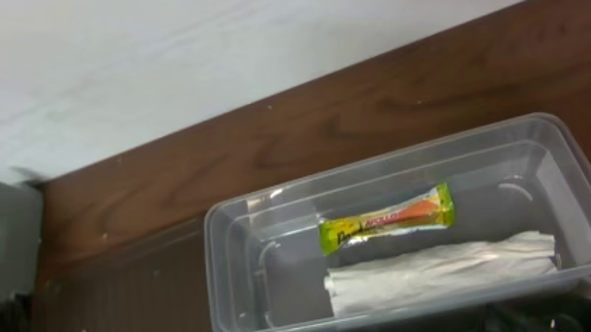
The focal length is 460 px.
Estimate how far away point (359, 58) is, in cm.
57.6
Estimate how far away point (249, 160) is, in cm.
58.2
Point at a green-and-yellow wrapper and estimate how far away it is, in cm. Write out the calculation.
Pixel: (423, 212)
Edge pixels: (321, 244), (451, 203)
Size in pixels = √((451 - 321)² + (244 - 203)²) = 136 px
Physical size ≈ 13.3 cm
Depth = focal length · physical size / size in pixels = 460 · 13.3 / 136 = 45.0 cm
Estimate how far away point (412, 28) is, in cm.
54.6
